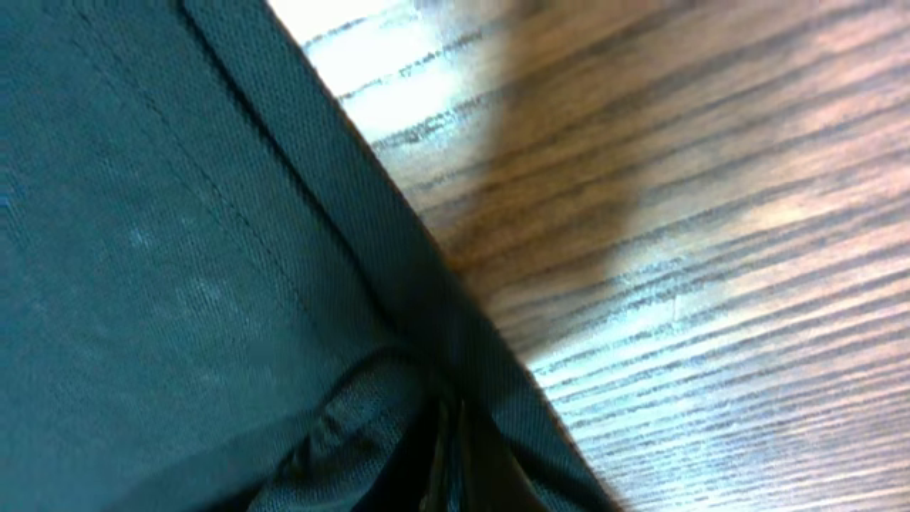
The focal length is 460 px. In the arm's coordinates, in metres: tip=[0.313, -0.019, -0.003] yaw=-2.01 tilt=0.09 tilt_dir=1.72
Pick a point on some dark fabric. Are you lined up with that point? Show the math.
Dark fabric: pixel (225, 270)
Where the gripper would land: (452, 401)
Offset right in the picture ≈ -0.045 m
Offset up in the picture ≈ 0.030 m
Picture right, in the arm's axes = (cos(yaw), sin(yaw)) = (cos(-2.01), sin(-2.01)) = (-0.425, -0.905)
Picture up, in the arm's axes = (-sin(yaw), cos(yaw)) = (0.905, -0.425)
Move = offset right · picture right + offset up · picture up = -0.045 · (-0.425, -0.905) + 0.030 · (0.905, -0.425) = (0.046, 0.028) m
New position = tip + move = (0.313, -0.019) + (0.046, 0.028) = (0.359, 0.009) m
Distance to move = √(0.046² + 0.028²) = 0.054 m
Lined up (within 0.02 m)? 0.054 ≥ 0.02, so no
